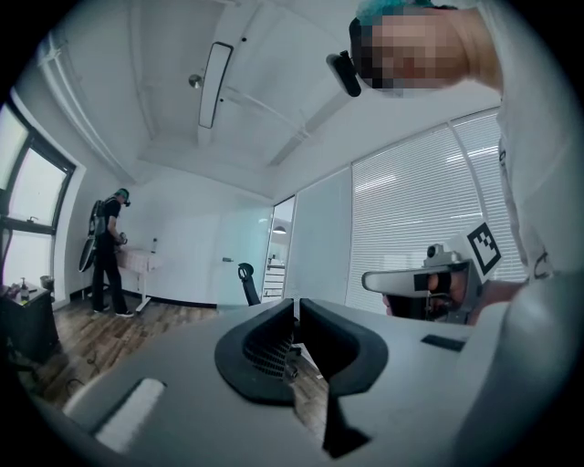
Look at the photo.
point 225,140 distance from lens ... 257 cm
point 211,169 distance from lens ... 255 cm
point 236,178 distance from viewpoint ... 284 cm
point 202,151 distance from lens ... 246 cm
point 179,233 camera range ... 214 cm
